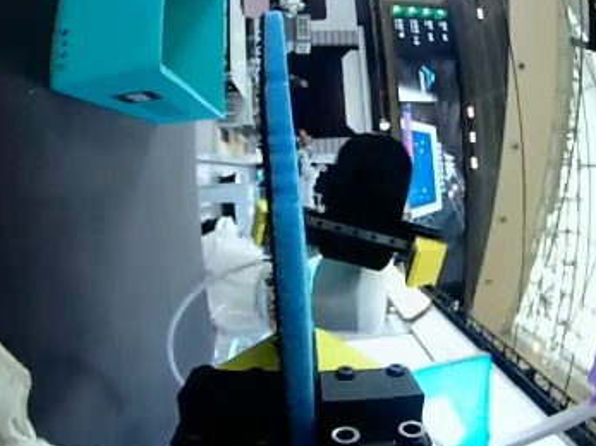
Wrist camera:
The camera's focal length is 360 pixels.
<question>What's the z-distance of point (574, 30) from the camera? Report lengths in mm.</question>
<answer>~3895 millimetres</answer>
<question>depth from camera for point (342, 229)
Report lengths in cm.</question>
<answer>~28 centimetres</answer>
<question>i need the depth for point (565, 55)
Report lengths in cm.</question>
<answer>~422 centimetres</answer>
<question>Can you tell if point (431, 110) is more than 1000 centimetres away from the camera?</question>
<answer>no</answer>
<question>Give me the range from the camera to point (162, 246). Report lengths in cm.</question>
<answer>~69 centimetres</answer>
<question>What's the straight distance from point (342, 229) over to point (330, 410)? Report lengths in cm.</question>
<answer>~22 centimetres</answer>
